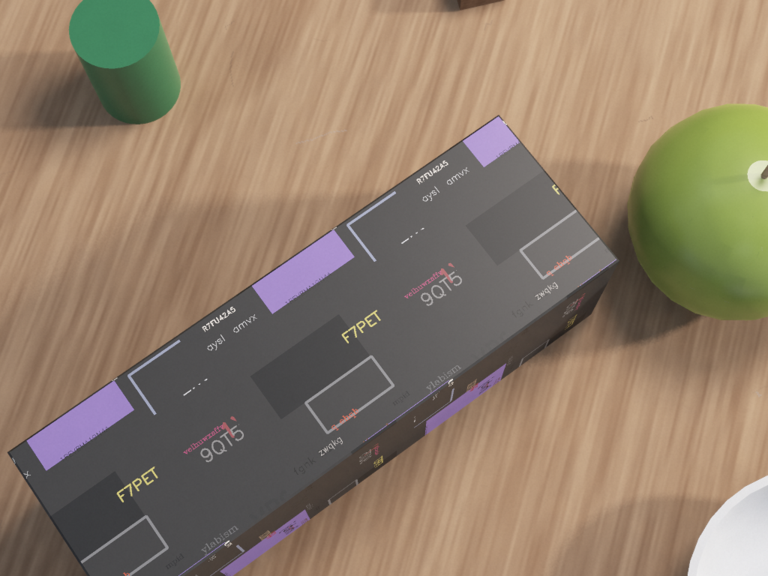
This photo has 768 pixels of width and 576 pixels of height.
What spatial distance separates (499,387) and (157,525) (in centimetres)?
15.1

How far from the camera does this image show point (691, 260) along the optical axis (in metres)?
0.466

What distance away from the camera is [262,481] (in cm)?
43.2

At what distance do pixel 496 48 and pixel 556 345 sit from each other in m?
0.131

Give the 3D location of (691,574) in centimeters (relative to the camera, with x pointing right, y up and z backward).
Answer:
(10.9, -10.1, -46.4)

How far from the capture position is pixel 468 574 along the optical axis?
1.613 feet

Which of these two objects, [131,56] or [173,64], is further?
[173,64]

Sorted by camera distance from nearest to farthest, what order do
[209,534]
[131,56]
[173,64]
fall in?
[209,534] → [131,56] → [173,64]

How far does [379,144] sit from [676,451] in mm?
171

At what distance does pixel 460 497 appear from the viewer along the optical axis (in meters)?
0.500

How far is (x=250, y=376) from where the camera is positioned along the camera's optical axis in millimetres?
442

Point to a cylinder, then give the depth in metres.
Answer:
[126, 58], 0.497 metres

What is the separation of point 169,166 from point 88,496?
161 mm

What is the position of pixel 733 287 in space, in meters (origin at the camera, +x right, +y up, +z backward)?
(0.124, 0.000, -0.465)

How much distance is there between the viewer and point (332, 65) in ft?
1.814

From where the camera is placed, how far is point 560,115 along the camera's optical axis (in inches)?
21.47

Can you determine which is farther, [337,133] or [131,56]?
[337,133]

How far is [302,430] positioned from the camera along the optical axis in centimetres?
43.7
